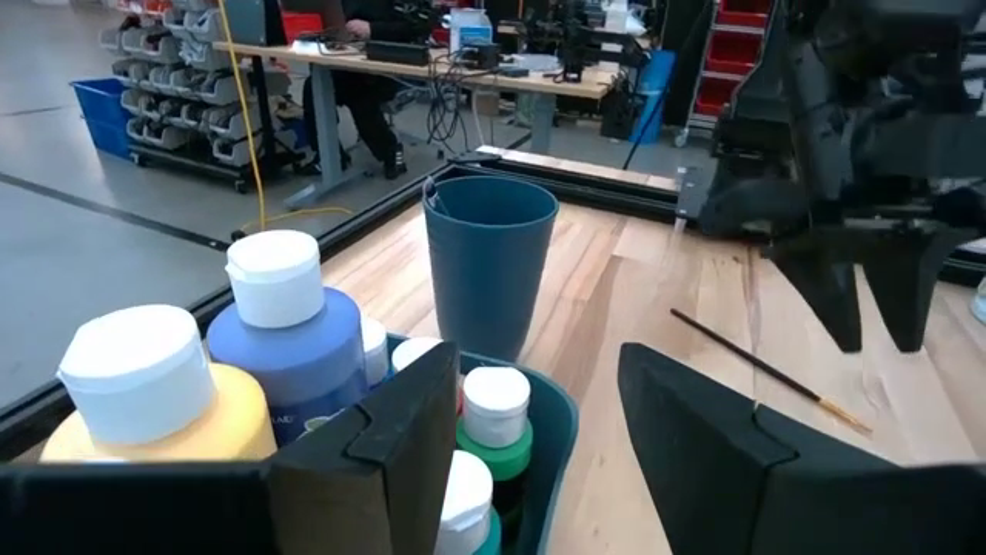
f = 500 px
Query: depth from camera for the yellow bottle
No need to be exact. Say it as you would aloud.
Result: Eleven centimetres.
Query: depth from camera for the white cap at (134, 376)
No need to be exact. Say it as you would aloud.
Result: Eleven centimetres.
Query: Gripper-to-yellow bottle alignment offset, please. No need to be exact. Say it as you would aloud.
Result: Nine centimetres left and one centimetre down.
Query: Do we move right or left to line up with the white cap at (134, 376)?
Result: Left.
